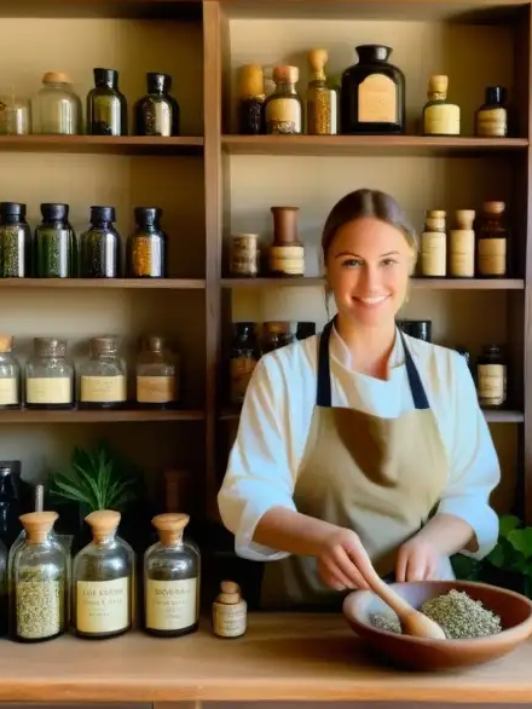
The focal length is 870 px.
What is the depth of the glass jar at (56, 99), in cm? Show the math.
Endpoints: (56, 71), (56, 135)
True size: about 15.2 cm
Size in pixels = 135 - 71 = 64 px
Distance = focal length * true size / size in pixels = 870 * 15.2 / 64 = 206.6 cm
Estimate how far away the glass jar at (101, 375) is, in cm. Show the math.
Endpoints: (101, 335), (101, 407)
True size: about 17.0 cm
Size in pixels = 407 - 335 = 72 px
Distance = focal length * true size / size in pixels = 870 * 17.0 / 72 = 205.4 cm
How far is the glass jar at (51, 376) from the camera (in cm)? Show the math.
Endpoints: (47, 337), (47, 408)
True size: about 16.7 cm
Size in pixels = 408 - 337 = 71 px
Distance = focal length * true size / size in pixels = 870 * 16.7 / 71 = 204.6 cm
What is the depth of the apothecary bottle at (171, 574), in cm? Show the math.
Endpoints: (171, 512), (171, 636)
True size: about 23.5 cm
Size in pixels = 636 - 512 = 124 px
Distance = focal length * true size / size in pixels = 870 * 23.5 / 124 = 164.9 cm
